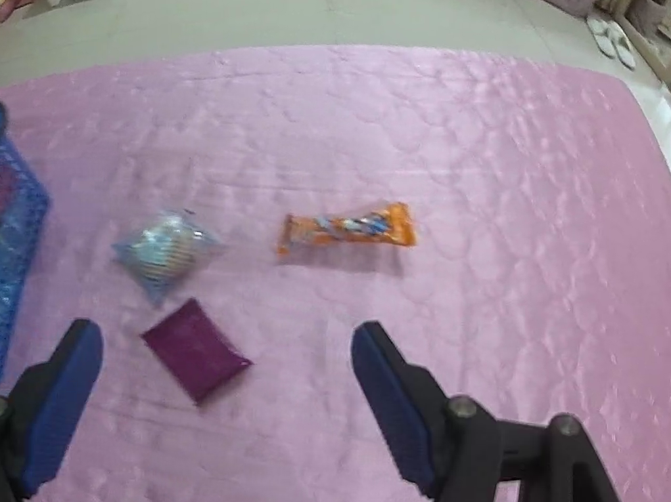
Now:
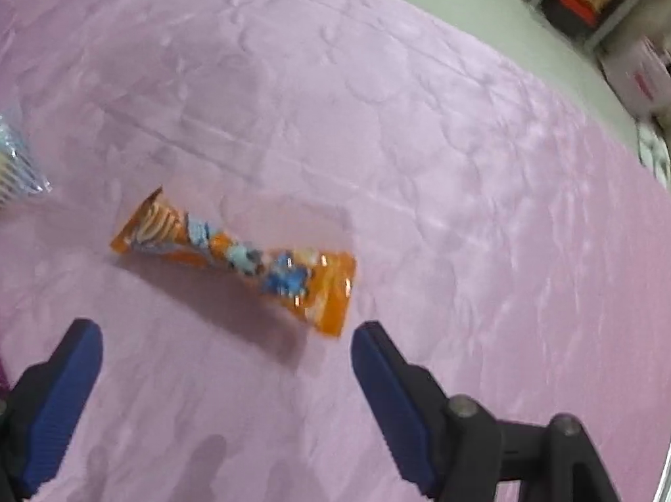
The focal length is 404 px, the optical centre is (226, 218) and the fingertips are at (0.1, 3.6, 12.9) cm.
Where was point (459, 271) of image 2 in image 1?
[466, 191]
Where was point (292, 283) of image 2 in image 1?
[381, 226]
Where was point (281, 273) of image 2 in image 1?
[374, 223]
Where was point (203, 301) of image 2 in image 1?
[340, 260]
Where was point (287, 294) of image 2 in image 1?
[382, 233]
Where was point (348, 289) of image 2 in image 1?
[409, 220]
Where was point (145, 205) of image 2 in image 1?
[287, 224]
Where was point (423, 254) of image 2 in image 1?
[441, 191]
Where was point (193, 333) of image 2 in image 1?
[342, 281]
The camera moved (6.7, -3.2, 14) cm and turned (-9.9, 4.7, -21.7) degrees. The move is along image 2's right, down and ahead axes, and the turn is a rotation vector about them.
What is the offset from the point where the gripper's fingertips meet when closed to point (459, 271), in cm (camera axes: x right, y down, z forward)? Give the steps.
In image 1: (466, 191)
Lens distortion: too large to triangulate
Depth ≈ 19.8 cm
Right of the camera ≈ 13.1 cm
Down from the camera ≈ 3.0 cm
Offset = (right, down, depth) − fingertips = (13.1, 3.0, 19.8) − (0.1, 3.6, 12.9) = (13.0, -0.6, 6.9) cm
Would the fingertips close on that exact spot? no
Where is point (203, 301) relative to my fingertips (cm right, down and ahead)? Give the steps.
In image 1: (340, 260)
Lens distortion: small
With the camera's turn undone = (340, 260) rotated by (9.9, -4.7, 21.7) degrees = (295, 223)
Shift in x = 295 − 203 = 92 px
Pixels from centre = 295 − 226 = 69 px
Depth = (focal length × move right − pixels from centre × move ahead) / shift = (404 × 6.7 − 69 × 14) / 92 = (2706.8 − 966) / 92 = 1740.8 / 92 = 18.9 cm
Right of the camera = (x − centre x) × depth / focal length = (203 − 226) × 18.9 / 404 = -1.1 cm
Down from the camera = (y − centre y) × depth / focal length = (301 − 218) × 18.9 / 404 = 3.9 cm
Offset = (right, down, depth) − fingertips = (-1.1, 3.9, 18.9) − (0.1, 3.6, 12.9) = (-1.2, 0.3, 6.0) cm
Would the fingertips close on that exact spot? no
